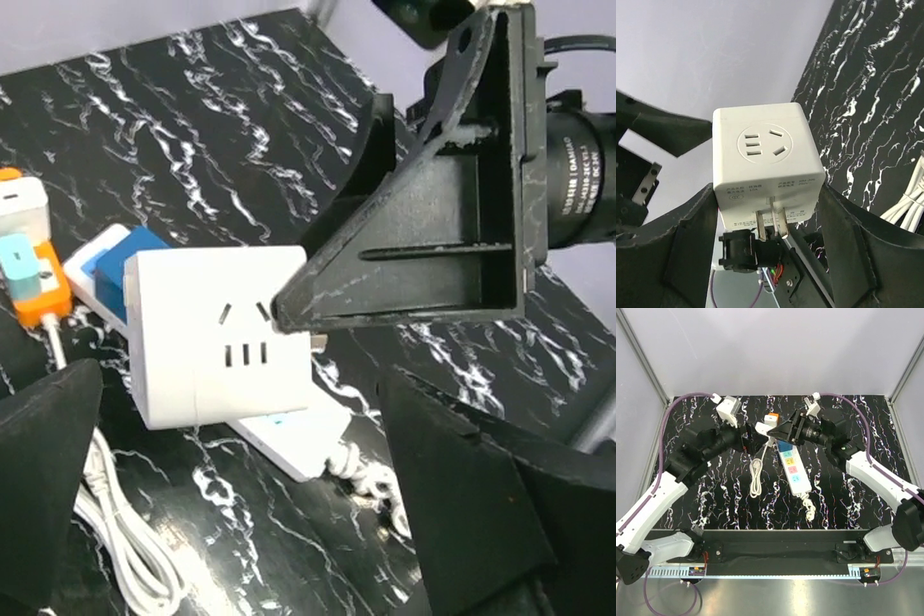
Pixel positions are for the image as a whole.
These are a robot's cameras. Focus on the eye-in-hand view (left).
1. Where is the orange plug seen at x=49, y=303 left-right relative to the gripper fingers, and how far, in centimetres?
Left by 17.4 centimetres
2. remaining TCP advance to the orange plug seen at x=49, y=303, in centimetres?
21.1 centimetres
